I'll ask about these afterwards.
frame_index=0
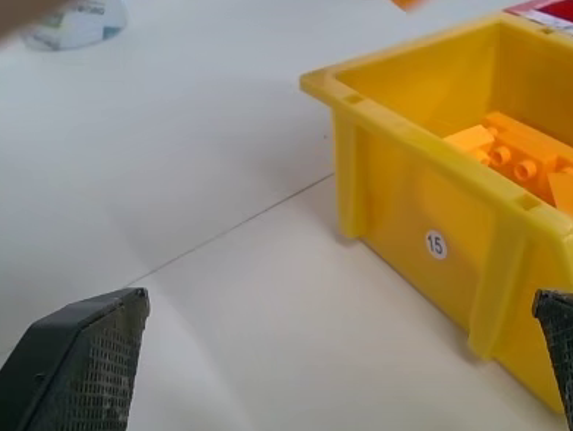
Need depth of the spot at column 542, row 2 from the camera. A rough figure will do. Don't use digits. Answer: Thirty-two centimetres.
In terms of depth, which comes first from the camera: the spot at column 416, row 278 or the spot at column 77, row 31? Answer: The spot at column 416, row 278.
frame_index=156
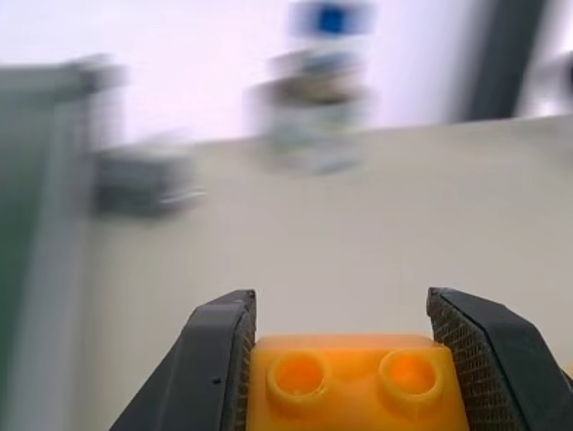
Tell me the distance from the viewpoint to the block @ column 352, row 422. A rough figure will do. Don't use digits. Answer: Eight centimetres.
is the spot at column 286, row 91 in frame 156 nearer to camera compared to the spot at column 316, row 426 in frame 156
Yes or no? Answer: No.
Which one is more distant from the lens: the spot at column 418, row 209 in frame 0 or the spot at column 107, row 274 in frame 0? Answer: The spot at column 107, row 274 in frame 0.
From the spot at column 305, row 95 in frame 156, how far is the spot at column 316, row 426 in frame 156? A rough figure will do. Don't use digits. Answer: Forty-seven centimetres.
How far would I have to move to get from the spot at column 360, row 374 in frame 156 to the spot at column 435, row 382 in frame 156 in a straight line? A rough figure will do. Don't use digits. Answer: One centimetre.
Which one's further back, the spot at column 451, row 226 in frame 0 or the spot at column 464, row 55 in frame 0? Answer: The spot at column 464, row 55 in frame 0.
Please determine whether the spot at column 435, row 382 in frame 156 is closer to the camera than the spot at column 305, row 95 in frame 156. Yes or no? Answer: Yes.
